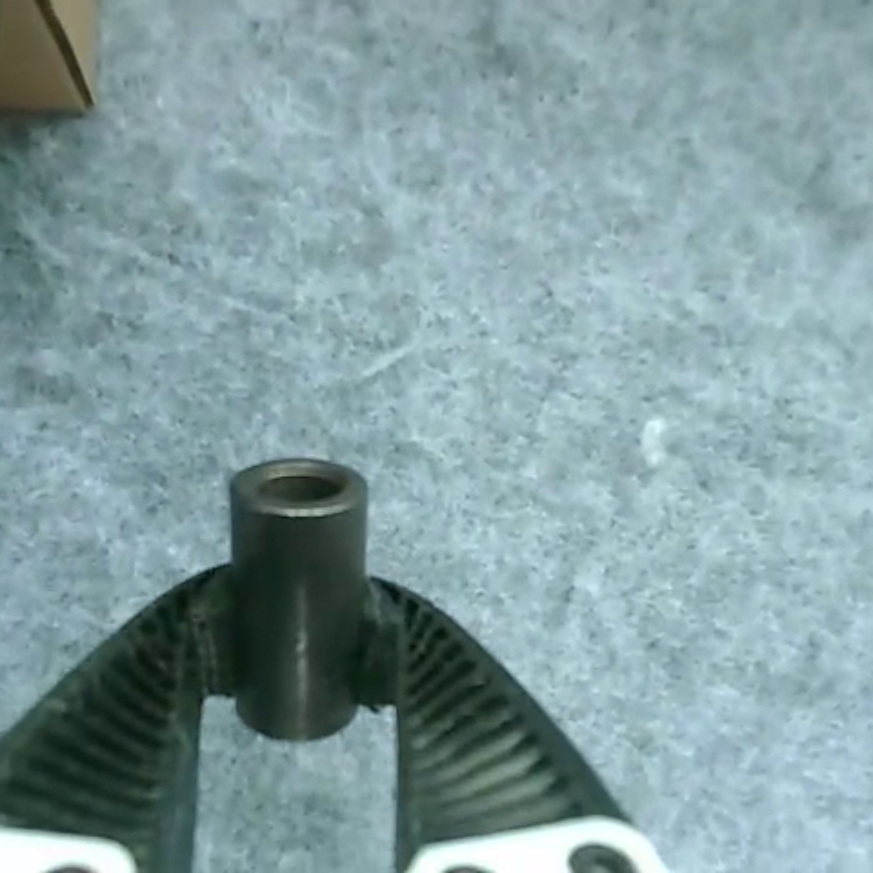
Determine the physical width of the short dark cylindrical metal sleeve. -> 18 mm
Measure longest side of the short dark cylindrical metal sleeve. -> 38 mm
